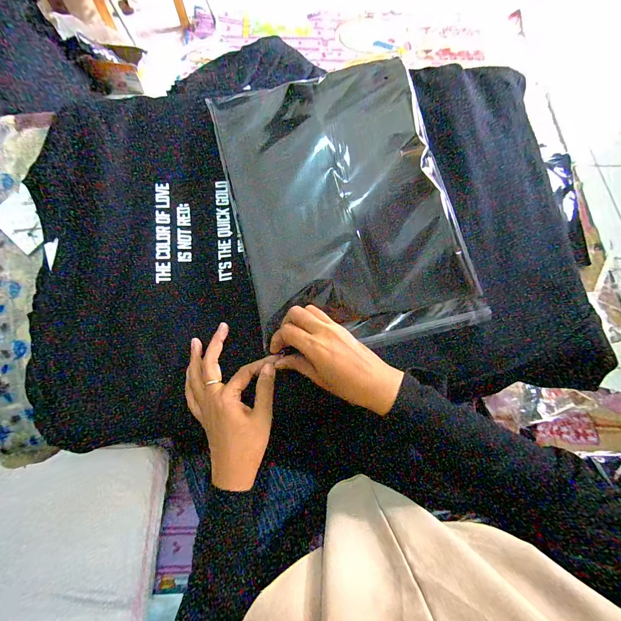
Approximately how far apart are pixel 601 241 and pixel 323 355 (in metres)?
0.912

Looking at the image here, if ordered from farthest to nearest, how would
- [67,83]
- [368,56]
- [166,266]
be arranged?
[368,56] → [67,83] → [166,266]

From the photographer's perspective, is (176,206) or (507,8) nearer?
(176,206)

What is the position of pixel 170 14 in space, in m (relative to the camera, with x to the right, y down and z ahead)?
(-0.480, -1.018, 1.040)

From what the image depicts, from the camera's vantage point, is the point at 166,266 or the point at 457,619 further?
the point at 166,266

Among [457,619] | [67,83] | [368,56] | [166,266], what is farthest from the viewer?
[368,56]

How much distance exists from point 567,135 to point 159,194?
43.60 inches

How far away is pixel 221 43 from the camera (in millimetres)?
1001

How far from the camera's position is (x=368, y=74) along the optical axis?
391mm

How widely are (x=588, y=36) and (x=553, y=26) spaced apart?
10.8cm

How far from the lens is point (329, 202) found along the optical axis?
1.208 ft

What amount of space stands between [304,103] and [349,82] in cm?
6.5

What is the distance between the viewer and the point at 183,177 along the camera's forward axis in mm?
396

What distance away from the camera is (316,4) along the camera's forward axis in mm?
1082

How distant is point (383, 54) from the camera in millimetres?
994

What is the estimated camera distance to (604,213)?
796mm

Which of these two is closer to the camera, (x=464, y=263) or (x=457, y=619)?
(x=457, y=619)

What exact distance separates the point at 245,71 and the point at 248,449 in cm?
92.5

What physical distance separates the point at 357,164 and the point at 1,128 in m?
0.462

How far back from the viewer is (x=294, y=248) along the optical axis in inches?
14.82

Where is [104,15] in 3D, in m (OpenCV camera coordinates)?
(-0.620, -0.888, 0.913)

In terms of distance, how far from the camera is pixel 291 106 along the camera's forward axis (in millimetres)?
391

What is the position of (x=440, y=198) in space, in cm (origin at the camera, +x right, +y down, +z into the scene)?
(16.1, -13.9, 37.7)
